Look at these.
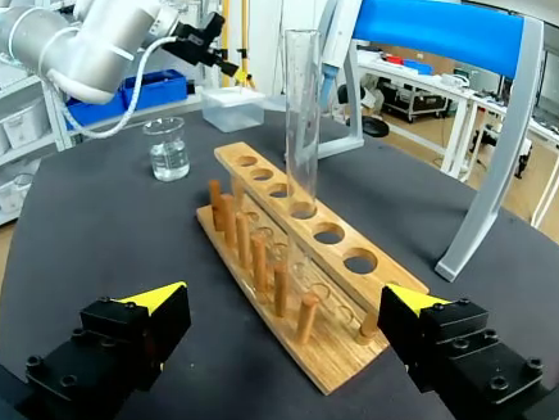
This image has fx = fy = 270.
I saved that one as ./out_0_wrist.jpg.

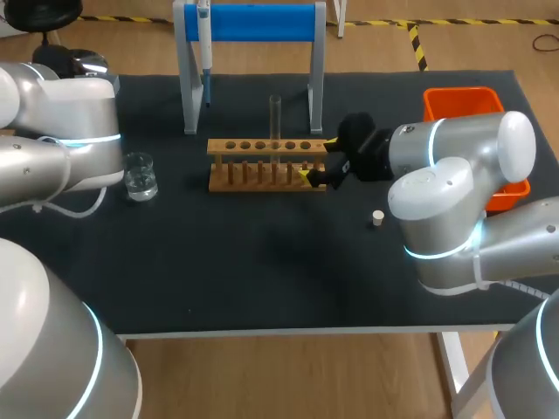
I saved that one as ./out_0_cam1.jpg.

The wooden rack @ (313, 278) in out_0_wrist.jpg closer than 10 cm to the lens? no
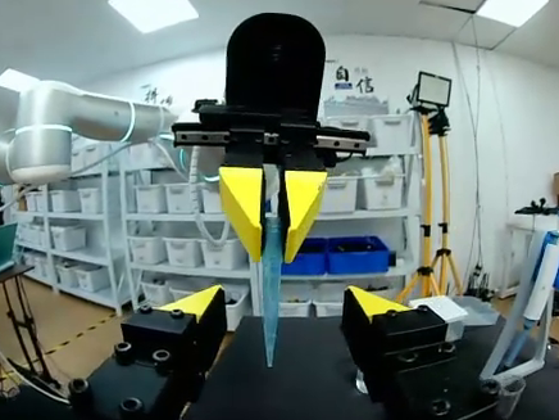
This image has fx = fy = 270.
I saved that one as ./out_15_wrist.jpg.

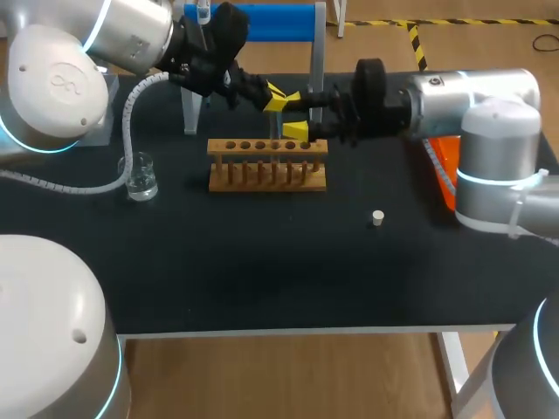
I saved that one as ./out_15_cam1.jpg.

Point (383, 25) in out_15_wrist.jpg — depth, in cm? 196.6 cm
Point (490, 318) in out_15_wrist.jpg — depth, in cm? 45.5 cm
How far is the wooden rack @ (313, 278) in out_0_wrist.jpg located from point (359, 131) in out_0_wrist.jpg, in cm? 33.4 cm
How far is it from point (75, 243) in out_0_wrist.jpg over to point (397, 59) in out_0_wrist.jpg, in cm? 227.3 cm
